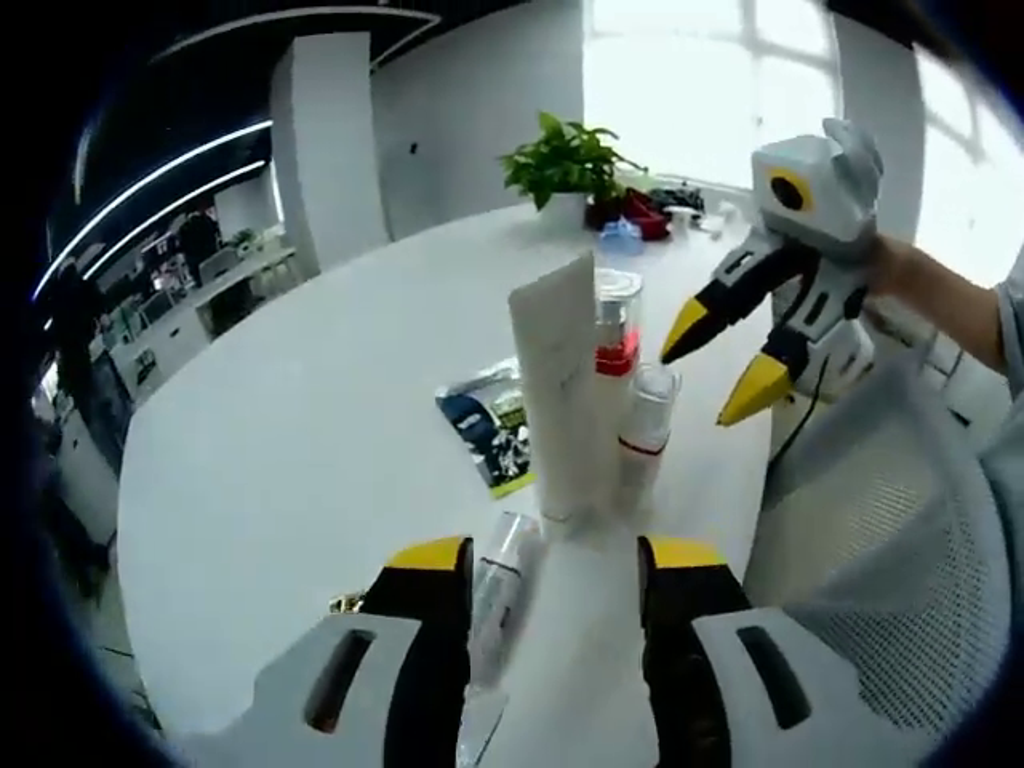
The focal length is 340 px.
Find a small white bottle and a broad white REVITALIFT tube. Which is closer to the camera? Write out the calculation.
Small white bottle: pixel (645, 431), depth ≈ 18.1 cm
Broad white REVITALIFT tube: pixel (552, 311), depth ≈ 12.2 cm
Compare the depths: 12.2 < 18.1
Closer: broad white REVITALIFT tube
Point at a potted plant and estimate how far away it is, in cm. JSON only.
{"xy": [567, 167], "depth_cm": 72.9}
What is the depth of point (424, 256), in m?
0.81
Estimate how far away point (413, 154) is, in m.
2.32
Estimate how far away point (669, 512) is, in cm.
24.2
